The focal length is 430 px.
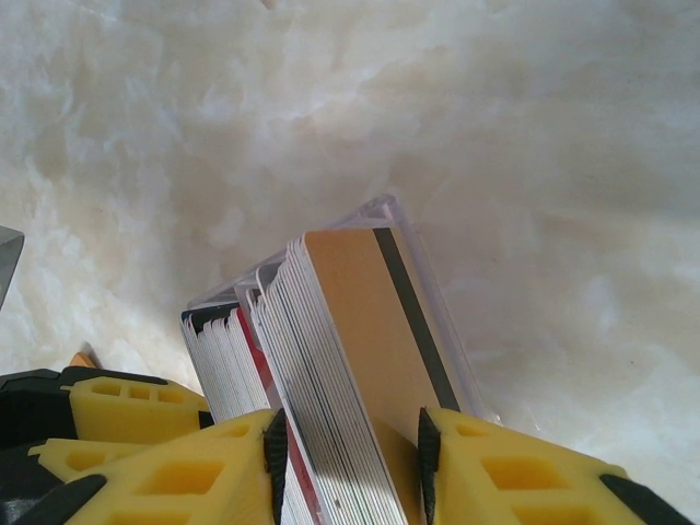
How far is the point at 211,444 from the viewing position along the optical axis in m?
0.073

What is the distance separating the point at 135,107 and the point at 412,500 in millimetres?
230

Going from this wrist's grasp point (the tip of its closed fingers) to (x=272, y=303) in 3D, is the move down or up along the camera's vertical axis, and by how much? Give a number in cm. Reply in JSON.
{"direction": "up", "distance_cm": 2.6}

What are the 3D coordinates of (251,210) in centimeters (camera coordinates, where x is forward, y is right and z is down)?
(19.8, -4.6, -2.6)

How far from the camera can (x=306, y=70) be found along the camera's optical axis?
0.175 metres

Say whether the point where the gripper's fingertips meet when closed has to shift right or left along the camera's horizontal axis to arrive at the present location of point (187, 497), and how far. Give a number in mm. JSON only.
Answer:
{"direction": "left", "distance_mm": 23}

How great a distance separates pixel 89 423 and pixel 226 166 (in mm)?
120

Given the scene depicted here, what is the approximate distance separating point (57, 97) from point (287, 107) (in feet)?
0.570

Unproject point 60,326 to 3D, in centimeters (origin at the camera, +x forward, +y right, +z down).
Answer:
(29.0, -19.7, 4.0)

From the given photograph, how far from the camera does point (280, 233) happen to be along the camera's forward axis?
0.192 metres

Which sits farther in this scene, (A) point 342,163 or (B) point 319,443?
(A) point 342,163

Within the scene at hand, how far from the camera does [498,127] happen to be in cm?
14.4

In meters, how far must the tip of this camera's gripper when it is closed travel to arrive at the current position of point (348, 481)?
0.015

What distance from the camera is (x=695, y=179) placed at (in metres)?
0.121

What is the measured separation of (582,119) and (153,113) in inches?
7.79

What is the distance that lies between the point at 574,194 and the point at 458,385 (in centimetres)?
7.7

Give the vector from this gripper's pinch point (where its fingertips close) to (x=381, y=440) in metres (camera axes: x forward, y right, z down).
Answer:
(0.000, 0.006, 0.002)

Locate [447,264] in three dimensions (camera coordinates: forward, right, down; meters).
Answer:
(0.158, 0.036, -0.001)

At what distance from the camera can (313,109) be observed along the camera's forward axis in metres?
0.176

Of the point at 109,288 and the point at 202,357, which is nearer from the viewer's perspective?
the point at 202,357

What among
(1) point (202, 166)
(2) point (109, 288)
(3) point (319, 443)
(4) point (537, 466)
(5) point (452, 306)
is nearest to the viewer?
(4) point (537, 466)

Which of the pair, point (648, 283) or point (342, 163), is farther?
point (342, 163)

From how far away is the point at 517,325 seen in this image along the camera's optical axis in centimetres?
14.9

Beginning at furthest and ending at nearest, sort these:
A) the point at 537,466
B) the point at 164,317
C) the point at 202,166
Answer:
1. the point at 164,317
2. the point at 202,166
3. the point at 537,466

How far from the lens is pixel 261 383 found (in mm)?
133

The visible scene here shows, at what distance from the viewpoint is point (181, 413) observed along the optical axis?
0.549 ft

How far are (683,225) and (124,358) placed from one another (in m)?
0.279
